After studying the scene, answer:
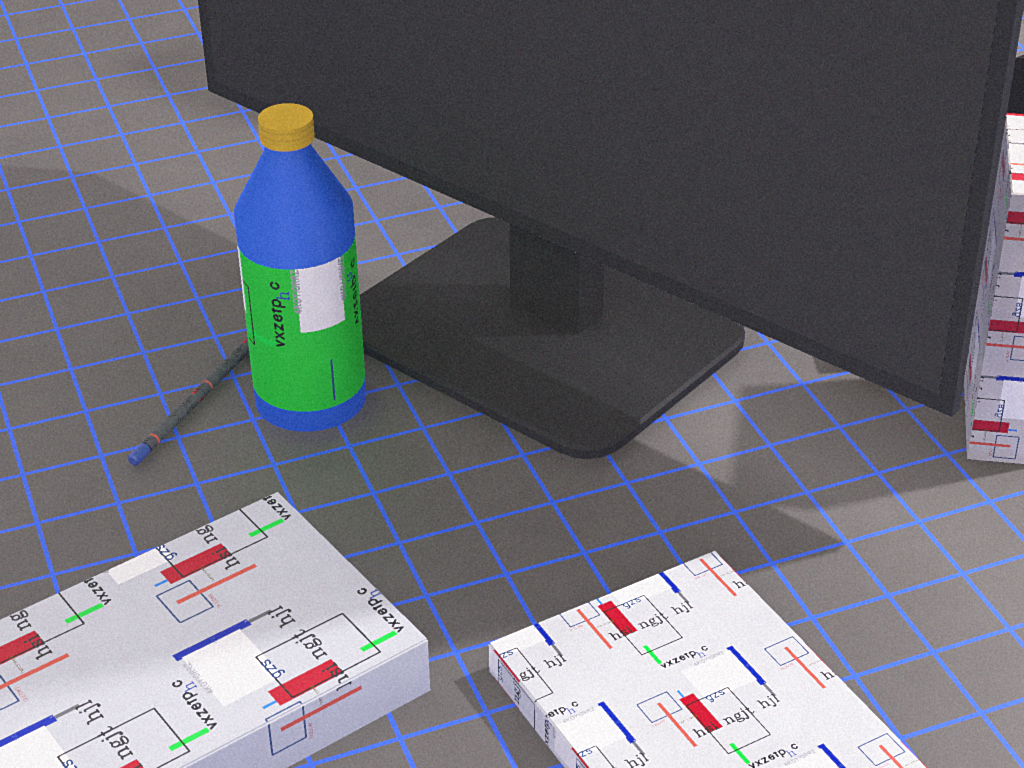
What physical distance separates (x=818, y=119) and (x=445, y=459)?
29.7cm

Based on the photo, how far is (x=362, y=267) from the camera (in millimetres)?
1299

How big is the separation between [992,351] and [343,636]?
0.393 m

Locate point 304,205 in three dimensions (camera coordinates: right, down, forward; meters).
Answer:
(-0.114, -0.098, 1.078)

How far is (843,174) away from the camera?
100.9 cm

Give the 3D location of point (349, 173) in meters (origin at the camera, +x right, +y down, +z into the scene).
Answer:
(-0.115, -0.149, 1.395)

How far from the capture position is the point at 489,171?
118.5cm

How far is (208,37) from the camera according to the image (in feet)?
4.280

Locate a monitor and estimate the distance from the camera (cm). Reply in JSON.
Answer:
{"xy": [659, 180], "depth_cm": 109.6}

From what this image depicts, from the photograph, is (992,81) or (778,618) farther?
(778,618)

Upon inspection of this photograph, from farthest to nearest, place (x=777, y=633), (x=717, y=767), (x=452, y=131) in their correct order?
1. (x=452, y=131)
2. (x=777, y=633)
3. (x=717, y=767)

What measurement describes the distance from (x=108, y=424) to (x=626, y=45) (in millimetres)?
381

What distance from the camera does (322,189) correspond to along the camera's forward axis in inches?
42.67

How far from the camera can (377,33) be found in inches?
46.91

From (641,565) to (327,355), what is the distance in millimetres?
221

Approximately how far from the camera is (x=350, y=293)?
1124mm

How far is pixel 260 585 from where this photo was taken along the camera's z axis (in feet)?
3.290

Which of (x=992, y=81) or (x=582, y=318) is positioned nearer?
(x=992, y=81)
